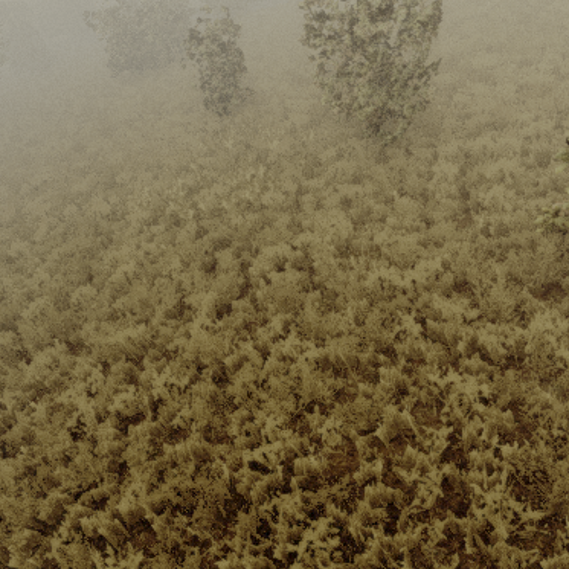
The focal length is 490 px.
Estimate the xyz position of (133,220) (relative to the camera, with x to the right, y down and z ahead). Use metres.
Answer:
(-3.75, -1.59, 11.53)

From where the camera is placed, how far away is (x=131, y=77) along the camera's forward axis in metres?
26.5

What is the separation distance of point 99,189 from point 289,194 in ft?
20.2

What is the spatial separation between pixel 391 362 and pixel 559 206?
3145mm

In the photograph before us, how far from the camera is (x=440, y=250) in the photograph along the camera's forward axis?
804 centimetres

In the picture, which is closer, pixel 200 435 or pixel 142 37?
pixel 200 435

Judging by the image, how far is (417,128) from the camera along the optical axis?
1157 centimetres

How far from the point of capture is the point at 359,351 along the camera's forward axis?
737 centimetres

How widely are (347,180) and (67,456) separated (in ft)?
25.1

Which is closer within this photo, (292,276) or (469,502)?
(469,502)

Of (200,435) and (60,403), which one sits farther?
(60,403)

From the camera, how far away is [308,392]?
672 centimetres

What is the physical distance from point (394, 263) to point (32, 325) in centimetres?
707

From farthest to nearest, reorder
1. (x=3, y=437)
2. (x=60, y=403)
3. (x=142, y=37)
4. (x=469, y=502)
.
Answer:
1. (x=142, y=37)
2. (x=60, y=403)
3. (x=3, y=437)
4. (x=469, y=502)

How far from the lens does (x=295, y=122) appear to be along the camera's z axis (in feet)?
44.8

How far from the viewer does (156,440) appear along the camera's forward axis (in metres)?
6.88

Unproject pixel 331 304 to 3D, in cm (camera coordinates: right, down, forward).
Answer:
(72, 30, 824)

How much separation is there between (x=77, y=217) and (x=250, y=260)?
20.3 feet

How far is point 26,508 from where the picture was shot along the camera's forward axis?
6.10 m

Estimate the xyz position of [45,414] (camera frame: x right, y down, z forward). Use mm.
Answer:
(-3938, 2116, 7667)

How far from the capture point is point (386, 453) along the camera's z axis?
20.0ft

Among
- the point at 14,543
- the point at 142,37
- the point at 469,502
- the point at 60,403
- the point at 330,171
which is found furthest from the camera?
the point at 142,37
